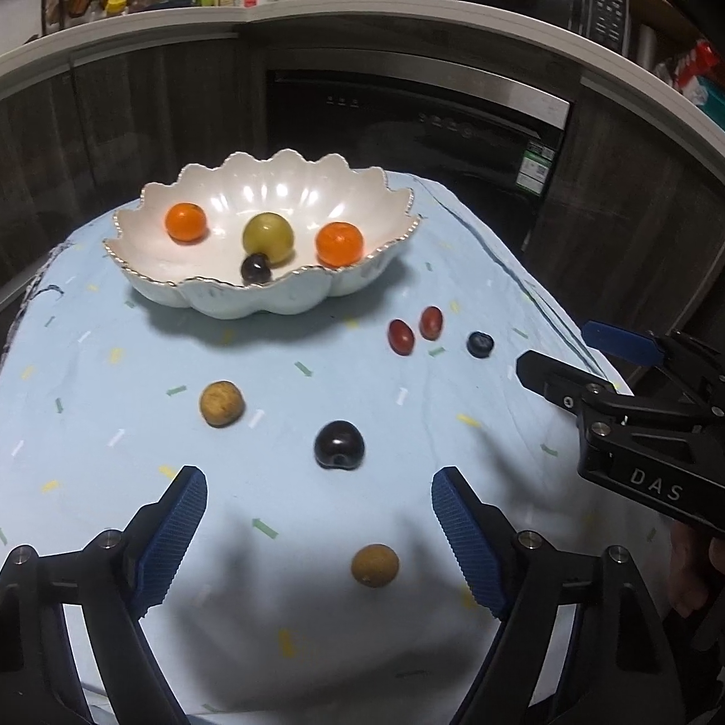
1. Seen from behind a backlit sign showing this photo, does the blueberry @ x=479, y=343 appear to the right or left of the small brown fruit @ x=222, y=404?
left
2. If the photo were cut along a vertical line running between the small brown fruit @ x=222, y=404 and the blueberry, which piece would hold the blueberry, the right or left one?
right
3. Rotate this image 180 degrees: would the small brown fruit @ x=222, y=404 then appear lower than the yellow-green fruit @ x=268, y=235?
no
